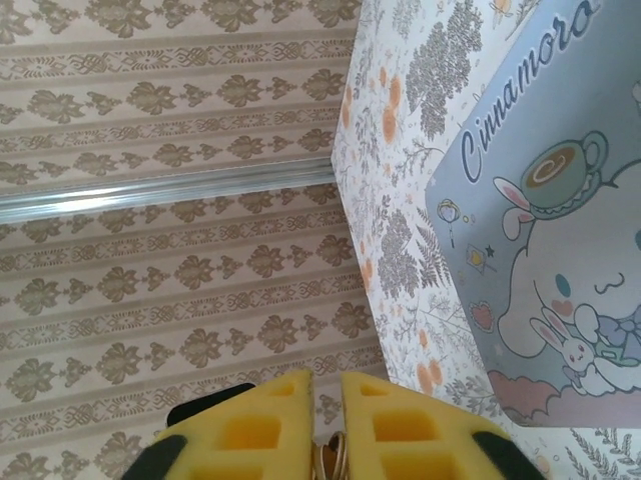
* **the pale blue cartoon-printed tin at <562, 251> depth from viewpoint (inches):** 5.2
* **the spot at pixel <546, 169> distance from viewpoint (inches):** 5.2
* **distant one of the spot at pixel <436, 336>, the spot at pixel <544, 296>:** spot at pixel <436, 336>
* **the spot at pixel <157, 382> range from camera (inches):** 25.6
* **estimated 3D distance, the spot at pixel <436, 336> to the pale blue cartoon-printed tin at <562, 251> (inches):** 12.0
